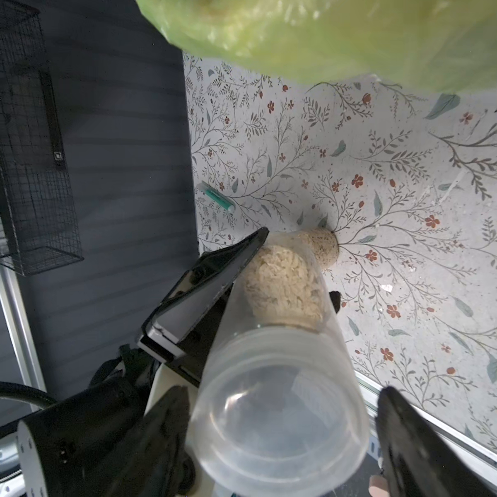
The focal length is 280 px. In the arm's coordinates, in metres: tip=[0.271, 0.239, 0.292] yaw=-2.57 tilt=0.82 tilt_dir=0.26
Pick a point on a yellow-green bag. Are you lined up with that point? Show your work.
Yellow-green bag: pixel (436, 45)
Spot straight below the gripper: (286, 403)
Offset right in the image ≈ 0.027 m
Offset up in the image ≈ 0.101 m
Image right, in the arm's axes = (cos(yaw), sin(yaw)) = (cos(-2.57), sin(-2.57)) = (-0.841, -0.541)
Image up, in the arm's axes = (-sin(yaw), cos(yaw)) = (0.541, -0.841)
Move = offset right * image right + offset up * image up = 0.027 * (-0.841, -0.541) + 0.101 * (0.541, -0.841) = (0.032, -0.100) m
Target = tip + move = (0.271, 0.239) + (0.032, -0.100) = (0.303, 0.139) m
Distance to move = sqrt(0.032^2 + (-0.100)^2) = 0.105 m
Lined up (within 0.02 m)? 0.105 >= 0.02, so no
